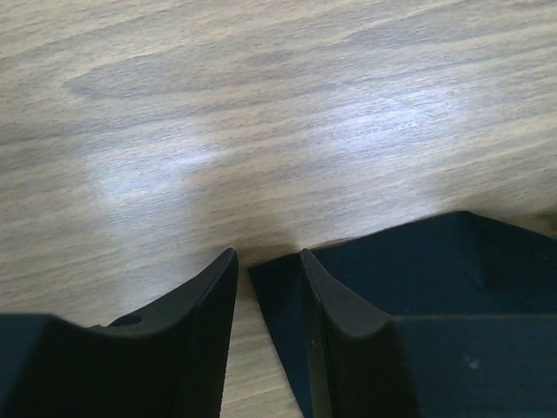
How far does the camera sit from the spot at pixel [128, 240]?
The camera is 14.7 centimetres from the spot at pixel [128, 240].
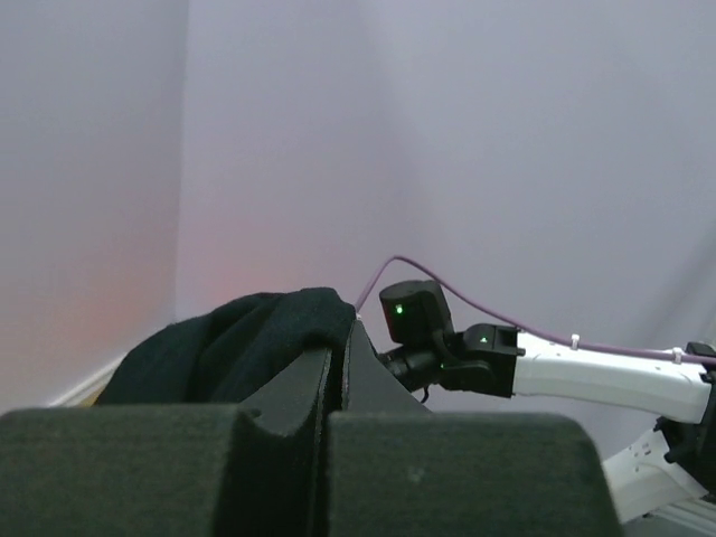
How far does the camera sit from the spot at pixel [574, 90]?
The camera is 64.0 centimetres from the spot at pixel [574, 90].
